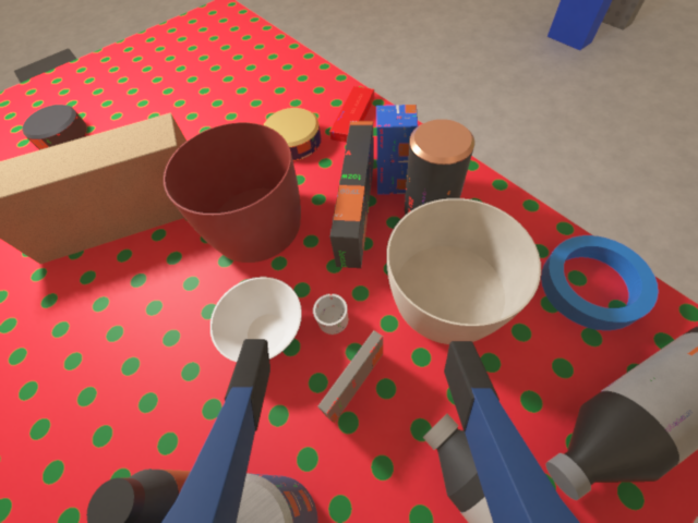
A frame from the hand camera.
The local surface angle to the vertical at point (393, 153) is 0°.
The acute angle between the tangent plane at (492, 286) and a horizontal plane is 0°.
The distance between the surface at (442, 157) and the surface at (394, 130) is 8cm.
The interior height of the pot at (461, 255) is 8cm.
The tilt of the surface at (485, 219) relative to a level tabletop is 86°.
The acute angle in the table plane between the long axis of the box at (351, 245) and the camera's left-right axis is 83°.
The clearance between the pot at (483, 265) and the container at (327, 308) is 5cm.
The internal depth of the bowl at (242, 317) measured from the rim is 4cm.
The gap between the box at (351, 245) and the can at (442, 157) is 5cm.
